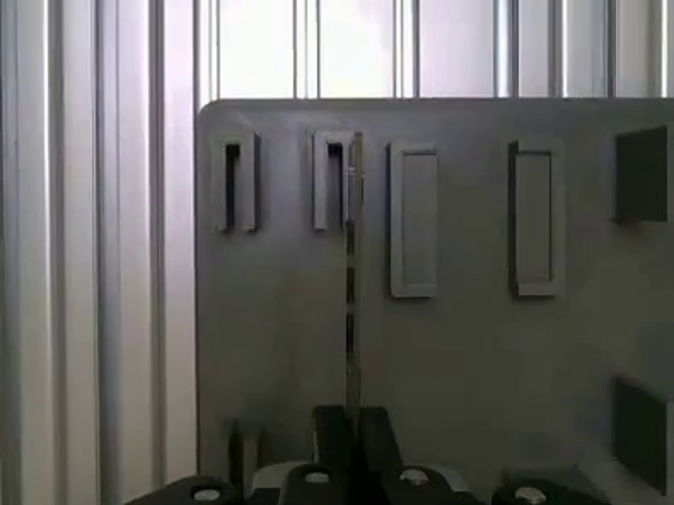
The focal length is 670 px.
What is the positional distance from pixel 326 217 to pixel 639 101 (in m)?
0.131

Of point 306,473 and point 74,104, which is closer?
point 306,473

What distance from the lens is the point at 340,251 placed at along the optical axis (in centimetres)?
25.9

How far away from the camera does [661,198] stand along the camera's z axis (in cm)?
23.1

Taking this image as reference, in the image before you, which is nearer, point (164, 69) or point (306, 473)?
point (306, 473)

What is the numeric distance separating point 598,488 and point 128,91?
0.781ft

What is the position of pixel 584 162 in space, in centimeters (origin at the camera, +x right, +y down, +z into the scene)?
(9.5, -3.5, 26.2)

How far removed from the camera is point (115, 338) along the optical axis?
0.863 ft

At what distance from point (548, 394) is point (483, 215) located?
0.074m

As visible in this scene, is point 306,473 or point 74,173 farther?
point 74,173

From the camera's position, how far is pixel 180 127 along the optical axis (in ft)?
0.851

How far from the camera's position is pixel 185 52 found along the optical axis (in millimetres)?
259

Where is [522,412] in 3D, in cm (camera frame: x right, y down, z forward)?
(7.1, 6.1, 26.5)

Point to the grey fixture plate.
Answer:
(471, 369)

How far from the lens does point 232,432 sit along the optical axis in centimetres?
25.8

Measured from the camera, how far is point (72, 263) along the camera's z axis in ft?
0.851

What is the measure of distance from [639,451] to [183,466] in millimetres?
170

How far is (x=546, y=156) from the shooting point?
0.254m
